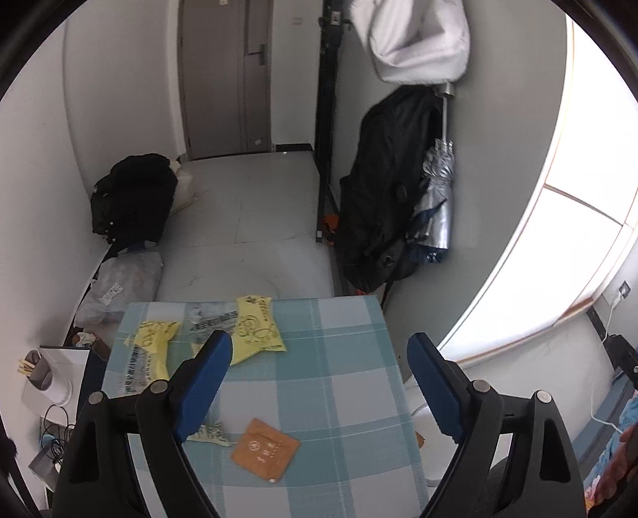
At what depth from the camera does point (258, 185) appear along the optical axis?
162.7 cm

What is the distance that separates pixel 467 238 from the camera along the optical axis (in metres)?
0.37

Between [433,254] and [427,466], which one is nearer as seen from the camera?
[433,254]

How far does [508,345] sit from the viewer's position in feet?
2.12

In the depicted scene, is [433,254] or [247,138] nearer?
[433,254]

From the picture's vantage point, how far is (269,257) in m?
1.09

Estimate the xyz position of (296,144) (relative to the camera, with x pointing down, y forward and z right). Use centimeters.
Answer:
(-110.0, 220.6, -21.4)

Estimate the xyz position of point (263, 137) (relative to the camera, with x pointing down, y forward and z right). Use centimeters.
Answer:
(-114.9, 211.2, -52.0)

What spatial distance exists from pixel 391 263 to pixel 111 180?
1153 mm

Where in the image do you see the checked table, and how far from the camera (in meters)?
(351, 358), 0.317 meters

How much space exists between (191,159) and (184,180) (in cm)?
113.7

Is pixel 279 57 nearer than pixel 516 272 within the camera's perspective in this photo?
No

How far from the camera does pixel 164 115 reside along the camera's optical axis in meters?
1.56

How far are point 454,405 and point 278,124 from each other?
2408mm

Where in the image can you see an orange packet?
[263, 449]

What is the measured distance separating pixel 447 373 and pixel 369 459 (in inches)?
9.28

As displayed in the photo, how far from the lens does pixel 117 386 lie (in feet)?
0.78

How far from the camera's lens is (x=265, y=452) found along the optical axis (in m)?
0.22

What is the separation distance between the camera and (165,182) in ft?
3.22
